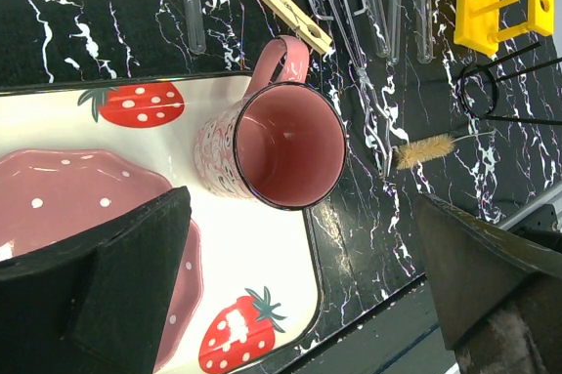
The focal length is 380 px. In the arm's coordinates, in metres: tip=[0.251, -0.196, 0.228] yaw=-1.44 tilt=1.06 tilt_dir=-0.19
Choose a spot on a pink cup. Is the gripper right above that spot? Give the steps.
Pink cup: at (273, 149)
Spot straight below the gripper: (185, 193)
Gap right in the image ≈ 0.075 m
Gap up in the image ≈ 0.042 m
Image right, in the arm's axes = (cos(yaw), sin(yaw)) = (cos(-1.44), sin(-1.44)) = (0.130, -0.991)
Image up, in the arm's axes = (-sin(yaw), cos(yaw)) = (0.991, 0.130)
Move = gap right × image right + gap up × image up = 0.075 × (0.130, -0.991) + 0.042 × (0.991, 0.130) = (0.051, -0.069) m
Target = tip + move = (0.251, -0.196) + (0.051, -0.069) = (0.302, -0.265) m
Distance to move = √(0.051² + (-0.069)²) = 0.086 m
Lined up (within 0.02 m)? 0.086 ≥ 0.02, so no
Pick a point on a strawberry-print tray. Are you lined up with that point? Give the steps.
Strawberry-print tray: at (255, 307)
Spot straight below the gripper: (185, 193)
Gap right in the image ≈ 0.069 m
Gap up in the image ≈ -0.106 m
Image right, in the arm's axes = (cos(yaw), sin(yaw)) = (cos(-1.44), sin(-1.44)) = (0.130, -0.991)
Image up, in the arm's axes = (-sin(yaw), cos(yaw)) = (0.991, 0.130)
Move = gap right × image right + gap up × image up = 0.069 × (0.130, -0.991) + (-0.106) × (0.991, 0.130) = (-0.096, -0.082) m
Target = tip + move = (0.251, -0.196) + (-0.096, -0.082) = (0.155, -0.278) m
Distance to move = √((-0.096)² + (-0.082)²) = 0.126 m
Lined up (within 0.02 m)? 0.126 ≥ 0.02, so no
